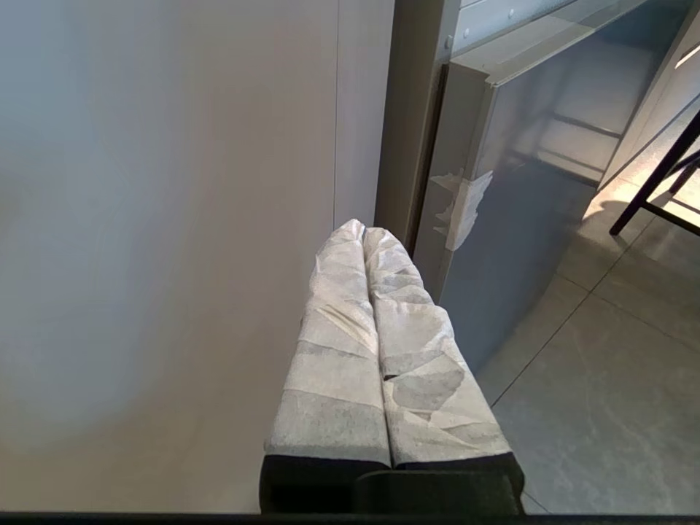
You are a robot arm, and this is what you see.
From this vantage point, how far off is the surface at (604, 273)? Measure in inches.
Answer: The surface at (604, 273) sits about 53.4 inches away.
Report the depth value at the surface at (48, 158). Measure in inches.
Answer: Roughly 9.2 inches from the viewpoint.
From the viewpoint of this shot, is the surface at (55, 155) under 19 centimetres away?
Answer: No.
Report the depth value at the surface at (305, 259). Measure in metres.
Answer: That's 0.473 metres.
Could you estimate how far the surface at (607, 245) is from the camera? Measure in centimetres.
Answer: Around 143.9 centimetres.
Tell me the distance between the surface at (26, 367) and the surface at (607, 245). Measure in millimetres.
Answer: Best guess: 1502 millimetres.
